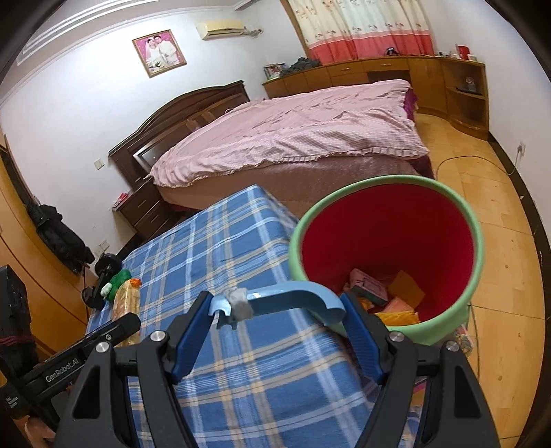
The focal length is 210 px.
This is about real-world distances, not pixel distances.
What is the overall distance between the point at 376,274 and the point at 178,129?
2.37 metres

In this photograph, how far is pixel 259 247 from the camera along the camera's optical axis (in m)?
0.33

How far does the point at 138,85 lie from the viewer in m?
1.46

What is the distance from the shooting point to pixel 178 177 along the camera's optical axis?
1.36m

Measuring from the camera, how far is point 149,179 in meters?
1.59

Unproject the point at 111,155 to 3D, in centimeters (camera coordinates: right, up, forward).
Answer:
(-160.8, 81.8, 148.0)

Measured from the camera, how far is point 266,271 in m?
0.28

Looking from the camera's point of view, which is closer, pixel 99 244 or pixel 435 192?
pixel 435 192

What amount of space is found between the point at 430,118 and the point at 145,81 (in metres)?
3.29

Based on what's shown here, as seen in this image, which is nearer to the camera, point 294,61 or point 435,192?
point 435,192

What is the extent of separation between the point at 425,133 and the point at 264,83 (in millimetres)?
2621

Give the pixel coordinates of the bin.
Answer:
[472,241]

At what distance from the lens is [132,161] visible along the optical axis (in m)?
1.67

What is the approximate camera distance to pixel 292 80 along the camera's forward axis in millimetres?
2539

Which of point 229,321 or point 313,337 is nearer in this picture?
point 229,321

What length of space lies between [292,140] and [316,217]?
0.63 m

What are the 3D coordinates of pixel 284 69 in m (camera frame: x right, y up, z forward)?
(0.125, 2.647, 2.515)

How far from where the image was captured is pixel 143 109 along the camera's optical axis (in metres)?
1.61
